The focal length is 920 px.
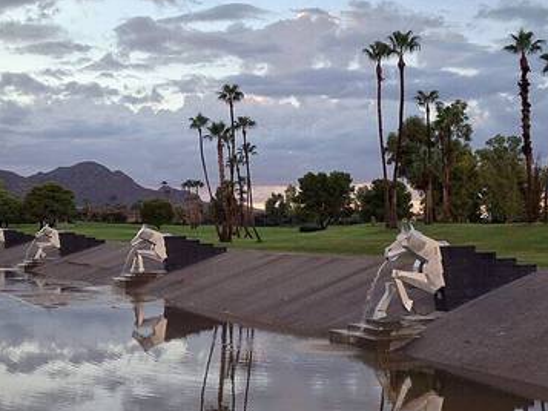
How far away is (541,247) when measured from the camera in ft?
171

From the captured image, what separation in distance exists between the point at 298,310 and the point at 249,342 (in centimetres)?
563

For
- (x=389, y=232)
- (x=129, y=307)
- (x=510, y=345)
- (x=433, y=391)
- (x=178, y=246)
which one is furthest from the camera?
(x=389, y=232)

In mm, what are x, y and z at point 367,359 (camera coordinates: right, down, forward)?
(2133, 3516, 20856)

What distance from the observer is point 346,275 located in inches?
1289

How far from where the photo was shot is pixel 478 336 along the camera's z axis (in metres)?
21.4

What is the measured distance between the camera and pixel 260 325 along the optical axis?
28225 millimetres

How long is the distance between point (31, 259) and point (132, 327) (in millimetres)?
39924

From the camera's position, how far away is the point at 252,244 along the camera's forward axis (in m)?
71.9

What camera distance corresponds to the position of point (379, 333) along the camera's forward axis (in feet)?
74.2

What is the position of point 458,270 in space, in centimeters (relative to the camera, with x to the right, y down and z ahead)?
(504, 179, 2502)

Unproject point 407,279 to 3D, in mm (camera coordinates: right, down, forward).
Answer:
(3429, 1913, 23517)

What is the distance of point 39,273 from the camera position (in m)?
55.9

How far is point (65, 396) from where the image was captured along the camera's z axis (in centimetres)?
1579

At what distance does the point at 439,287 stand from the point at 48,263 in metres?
44.4

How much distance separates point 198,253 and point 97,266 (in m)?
11.8

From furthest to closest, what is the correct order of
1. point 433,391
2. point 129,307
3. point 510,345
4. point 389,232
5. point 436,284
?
point 389,232
point 129,307
point 436,284
point 510,345
point 433,391

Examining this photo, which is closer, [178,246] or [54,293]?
[54,293]

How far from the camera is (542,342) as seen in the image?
64.3ft

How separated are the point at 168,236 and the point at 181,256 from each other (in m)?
1.30

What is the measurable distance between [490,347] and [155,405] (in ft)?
28.4

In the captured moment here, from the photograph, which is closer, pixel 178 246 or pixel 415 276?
pixel 415 276

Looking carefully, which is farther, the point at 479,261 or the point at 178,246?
the point at 178,246
